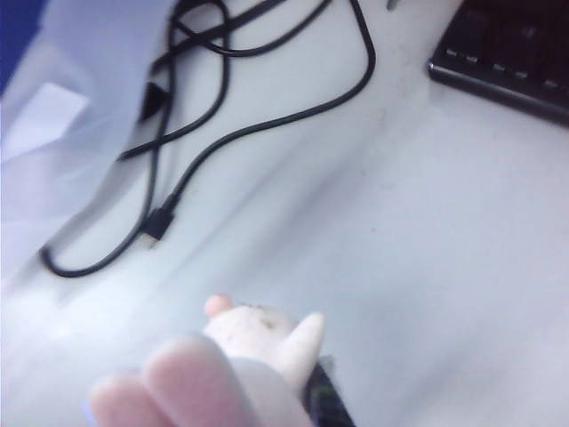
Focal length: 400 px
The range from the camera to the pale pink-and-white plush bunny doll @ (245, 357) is 0.089 metres.
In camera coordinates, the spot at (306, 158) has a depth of 0.225 metres.
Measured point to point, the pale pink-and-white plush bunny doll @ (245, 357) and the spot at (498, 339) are 0.133 metres apart.
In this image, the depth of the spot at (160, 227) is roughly 0.229 metres.
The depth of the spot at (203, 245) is 0.224 metres.
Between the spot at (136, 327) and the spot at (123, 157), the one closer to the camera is the spot at (136, 327).
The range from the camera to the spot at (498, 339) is 0.175 metres.
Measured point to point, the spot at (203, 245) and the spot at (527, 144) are 0.173 metres apart.
